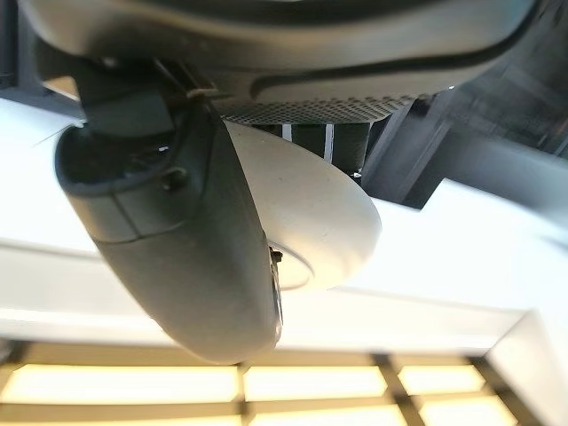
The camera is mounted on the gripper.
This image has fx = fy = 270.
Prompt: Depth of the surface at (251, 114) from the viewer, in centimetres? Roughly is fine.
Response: About 8cm from the camera.

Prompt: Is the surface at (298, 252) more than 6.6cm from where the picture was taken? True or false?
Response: true

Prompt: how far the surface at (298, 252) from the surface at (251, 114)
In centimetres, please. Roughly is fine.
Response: Roughly 7cm.

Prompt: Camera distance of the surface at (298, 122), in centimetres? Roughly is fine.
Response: Maybe 10cm.

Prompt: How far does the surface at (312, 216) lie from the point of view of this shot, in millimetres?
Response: 118mm.

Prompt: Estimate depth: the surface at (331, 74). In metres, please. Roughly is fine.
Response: It's about 0.06m away.

